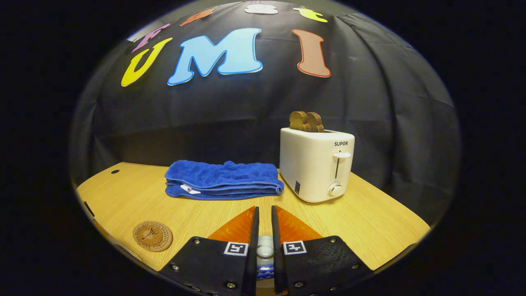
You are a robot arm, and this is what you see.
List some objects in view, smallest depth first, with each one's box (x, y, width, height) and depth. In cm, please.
white toaster: [279, 128, 76, 75]; 23.2 cm
toast slice: [307, 112, 17, 20]; 30.6 cm
blue towel: [165, 160, 119, 40]; 31.0 cm
toast slice: [289, 111, 22, 21]; 32.0 cm

